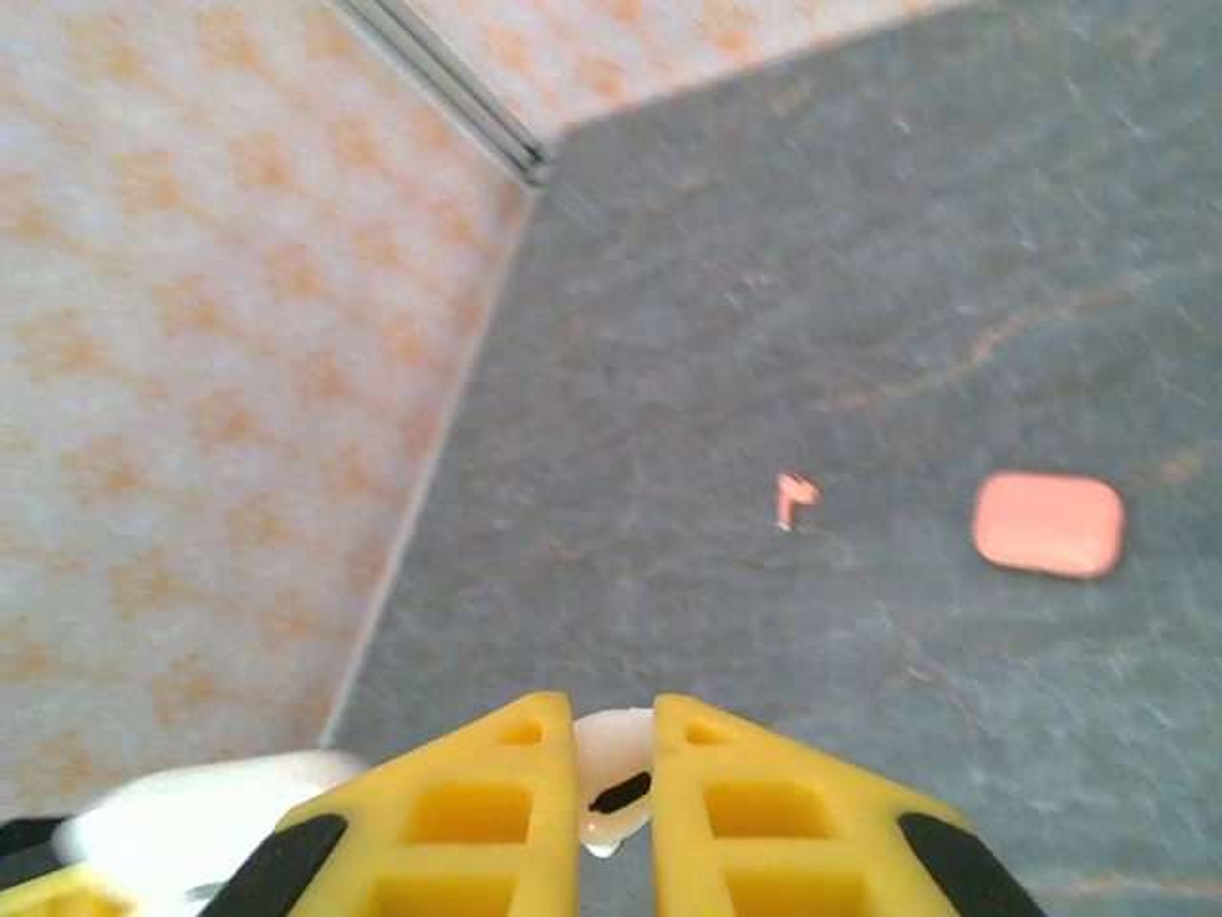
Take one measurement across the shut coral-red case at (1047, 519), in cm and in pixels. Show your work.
Actual span ≈ 4.5 cm
Edge pixels: (1042, 572), (1053, 475)
Apparent span = √((1053 − 1042)² + (572 − 475)²) = 98 px
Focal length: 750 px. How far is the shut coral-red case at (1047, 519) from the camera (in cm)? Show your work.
Distance = focal length × actual span / apparent span = 750 × 4.5 / 98 = 34.4 cm
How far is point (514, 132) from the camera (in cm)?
81.0
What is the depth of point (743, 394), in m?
0.499
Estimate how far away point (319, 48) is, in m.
0.670
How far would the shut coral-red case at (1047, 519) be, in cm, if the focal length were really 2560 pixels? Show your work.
Distance = focal length × actual span / apparent span = 2560 × 4.5 / 98 = 117.6 cm
